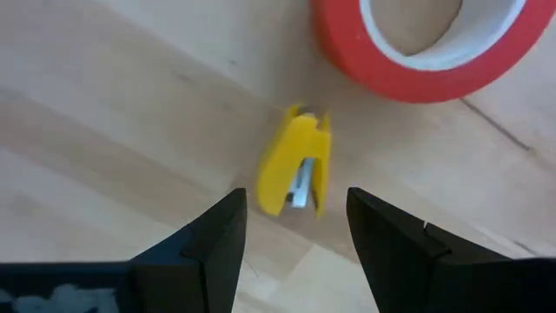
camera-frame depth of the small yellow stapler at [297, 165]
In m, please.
The z-distance from the camera to the small yellow stapler at [297, 165] is 0.101 m.
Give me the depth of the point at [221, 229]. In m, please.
Seen from the camera, the point at [221, 229] lies at a depth of 0.072 m.
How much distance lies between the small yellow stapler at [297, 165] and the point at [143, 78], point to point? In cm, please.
From the small yellow stapler at [297, 165] to the point at [143, 78] it is 6.4 cm.
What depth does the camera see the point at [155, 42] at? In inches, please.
The point at [155, 42] sits 3.8 in from the camera.
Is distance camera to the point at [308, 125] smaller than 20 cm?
Yes.
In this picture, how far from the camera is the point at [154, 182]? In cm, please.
The point at [154, 182] lies at roughly 11.8 cm from the camera.
